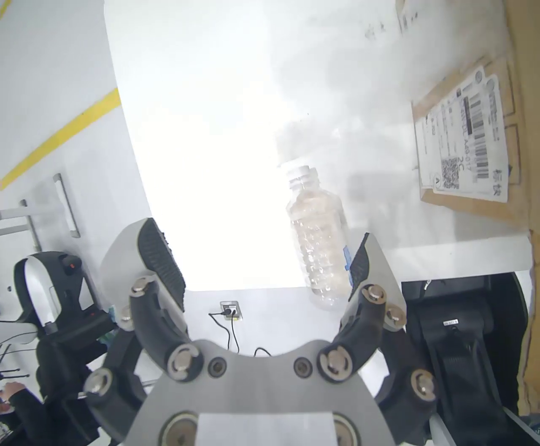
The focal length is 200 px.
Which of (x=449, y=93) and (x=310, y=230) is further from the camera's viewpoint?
(x=310, y=230)

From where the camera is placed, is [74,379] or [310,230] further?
[74,379]

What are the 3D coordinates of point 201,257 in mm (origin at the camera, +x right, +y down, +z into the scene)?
(-112, 57, 365)

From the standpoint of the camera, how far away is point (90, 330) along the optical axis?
3.721 feet

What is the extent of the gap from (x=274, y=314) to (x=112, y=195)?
122.0 cm

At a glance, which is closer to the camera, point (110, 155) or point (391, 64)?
point (391, 64)

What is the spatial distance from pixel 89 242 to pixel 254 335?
133.5 cm

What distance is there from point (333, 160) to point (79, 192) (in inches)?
68.51

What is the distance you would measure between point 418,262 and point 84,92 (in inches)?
70.79

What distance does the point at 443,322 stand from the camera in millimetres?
578

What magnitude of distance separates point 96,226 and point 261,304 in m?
1.25

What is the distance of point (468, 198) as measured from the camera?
14.6cm

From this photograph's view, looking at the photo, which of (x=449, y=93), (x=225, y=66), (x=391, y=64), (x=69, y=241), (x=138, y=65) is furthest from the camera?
(x=69, y=241)

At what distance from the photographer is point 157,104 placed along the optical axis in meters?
0.33

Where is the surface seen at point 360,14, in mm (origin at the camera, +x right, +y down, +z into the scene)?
(115, -249, 217)

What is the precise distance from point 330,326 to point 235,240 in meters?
0.89

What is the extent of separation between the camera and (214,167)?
0.32m

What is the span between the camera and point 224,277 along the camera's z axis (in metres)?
0.36

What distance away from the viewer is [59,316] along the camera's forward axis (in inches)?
45.58

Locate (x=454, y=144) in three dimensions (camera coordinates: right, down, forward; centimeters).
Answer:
(15.5, -6.6, 15.3)

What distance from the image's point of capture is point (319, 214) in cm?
25.4

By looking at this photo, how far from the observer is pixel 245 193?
12.27 inches

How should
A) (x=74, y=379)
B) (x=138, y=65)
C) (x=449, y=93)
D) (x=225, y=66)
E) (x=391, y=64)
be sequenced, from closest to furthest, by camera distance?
1. (x=449, y=93)
2. (x=391, y=64)
3. (x=225, y=66)
4. (x=138, y=65)
5. (x=74, y=379)
